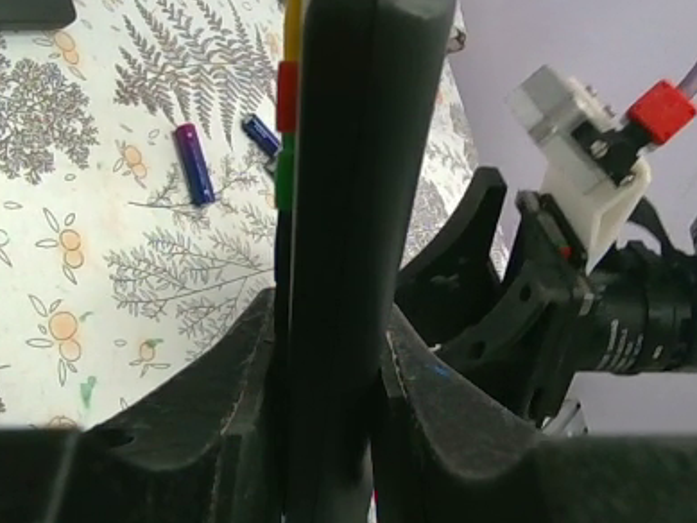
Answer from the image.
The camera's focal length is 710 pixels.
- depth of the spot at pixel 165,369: 12.3 in.
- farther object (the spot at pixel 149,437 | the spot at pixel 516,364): The spot at pixel 516,364.
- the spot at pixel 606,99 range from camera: 29.8 in.
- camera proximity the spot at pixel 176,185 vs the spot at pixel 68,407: The spot at pixel 68,407.
